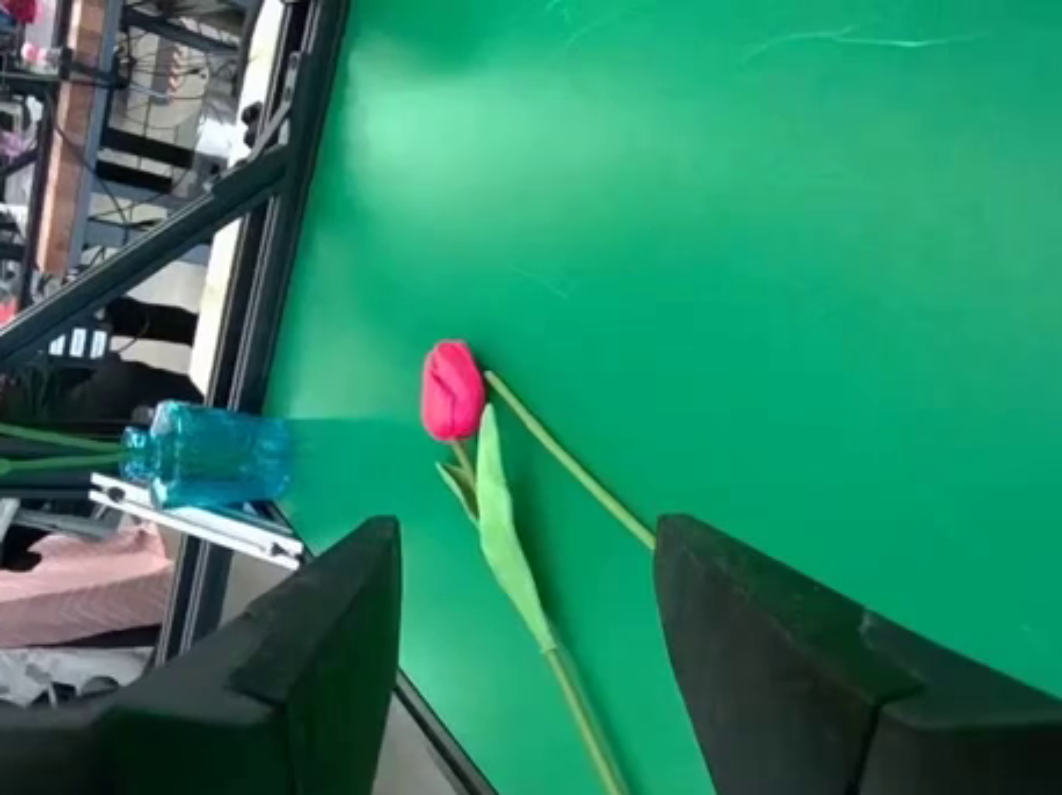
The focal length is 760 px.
Q1. How long is the maroon tulip at (453, 397), as best you can tell? Report lengths in metres. Answer in JSON.
A1. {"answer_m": 0.044}

